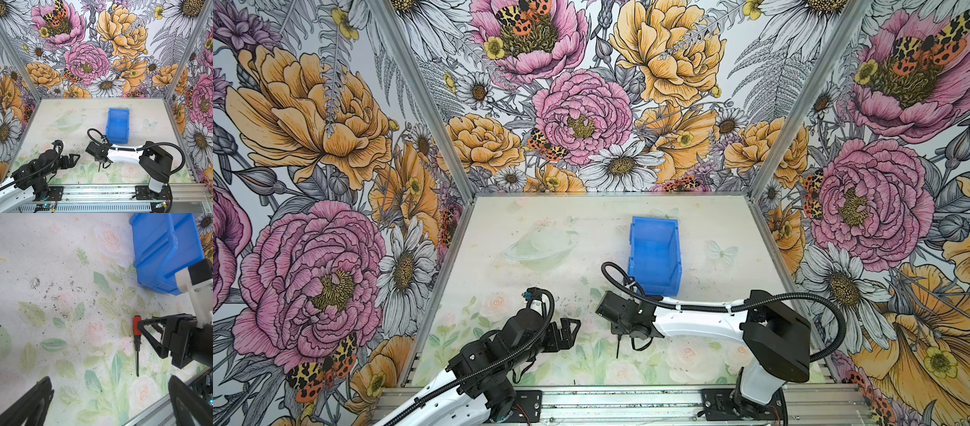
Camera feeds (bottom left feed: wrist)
State whether the screwdriver at (137,342) appears left or right of the gripper.
With respect to the fingers, the screwdriver at (137,342) is located on the right.
how far do the fingers have to go forward to get to the screwdriver at (137,342)
Along the gripper's pointing direction, the screwdriver at (137,342) lies ahead of the fingertips by 14.8 cm.
